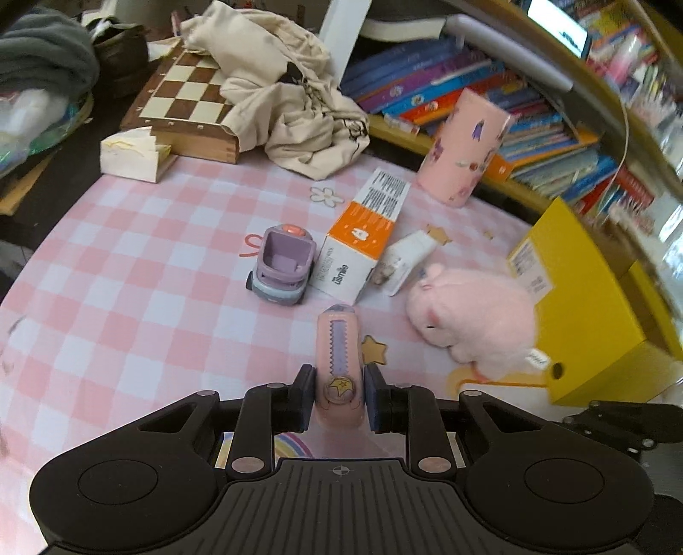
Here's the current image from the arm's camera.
**From where the camera sits, is the pink cylinder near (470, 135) closer or farther than the cardboard box near (357, 239)?**
farther

**The cardboard box near (357, 239) is the target. Which way does the pink cylinder have to move in the image to reach it, right or left?**
left

**I'm curious, is the cardboard box near (357, 239) narrower than 7.9cm?**
yes

**Direction check: does moving the cardboard box near (357, 239) to the pink plush mean going left or right in the image?**
right

**in the photo, does the pink cylinder have to go down or up to get to the pink plush?**
down

**To head to the cardboard box near (357, 239), should the pink cylinder move down or up in the image?**
down

**Destination is the pink cylinder. Moving the pink plush there: closer to the camera or farther from the camera?**
farther

